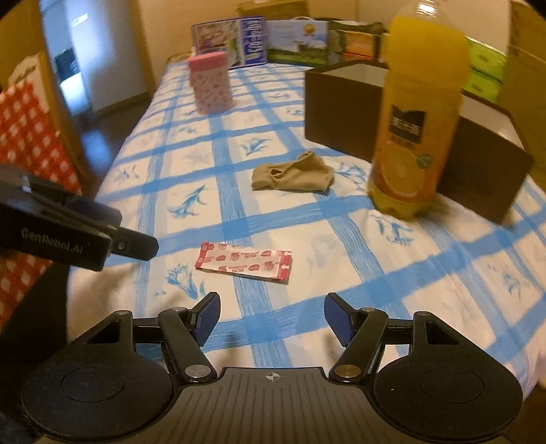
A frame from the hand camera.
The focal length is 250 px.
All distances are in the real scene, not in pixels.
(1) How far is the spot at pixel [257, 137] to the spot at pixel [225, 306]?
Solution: Approximately 30.0 cm.
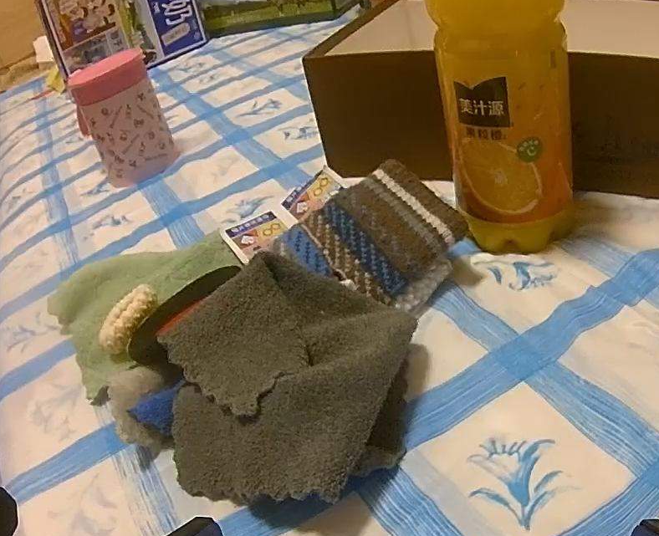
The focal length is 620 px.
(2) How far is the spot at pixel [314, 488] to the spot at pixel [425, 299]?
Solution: Approximately 16.7 cm.
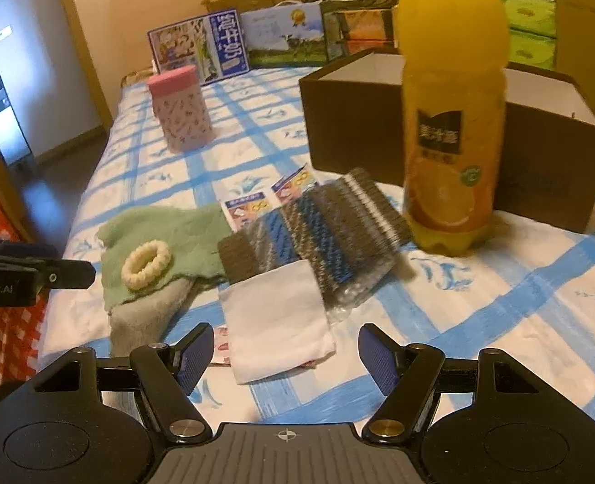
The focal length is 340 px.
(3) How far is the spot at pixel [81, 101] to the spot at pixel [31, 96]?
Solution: Approximately 50.8 cm.
